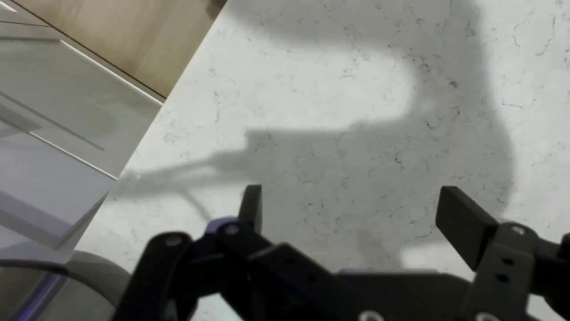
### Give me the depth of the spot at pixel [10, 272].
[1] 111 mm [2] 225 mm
[2] 225 mm

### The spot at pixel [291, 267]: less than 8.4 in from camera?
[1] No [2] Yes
[2] Yes

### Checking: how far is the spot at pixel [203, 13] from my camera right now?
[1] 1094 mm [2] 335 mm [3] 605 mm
[1] 1094 mm

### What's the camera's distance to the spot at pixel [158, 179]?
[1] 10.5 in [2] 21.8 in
[1] 10.5 in

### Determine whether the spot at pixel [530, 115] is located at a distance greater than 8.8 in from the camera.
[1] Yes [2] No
[1] Yes

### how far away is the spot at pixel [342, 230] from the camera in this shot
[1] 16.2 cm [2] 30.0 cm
[2] 30.0 cm

